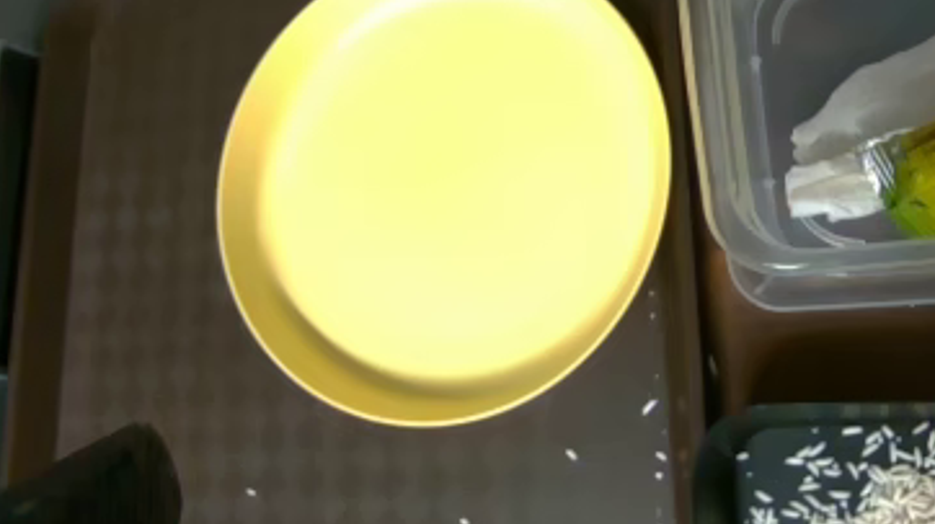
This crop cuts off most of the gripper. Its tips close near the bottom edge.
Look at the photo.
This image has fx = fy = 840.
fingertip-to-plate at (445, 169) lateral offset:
Left: 54 mm.
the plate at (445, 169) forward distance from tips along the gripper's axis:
235 mm.
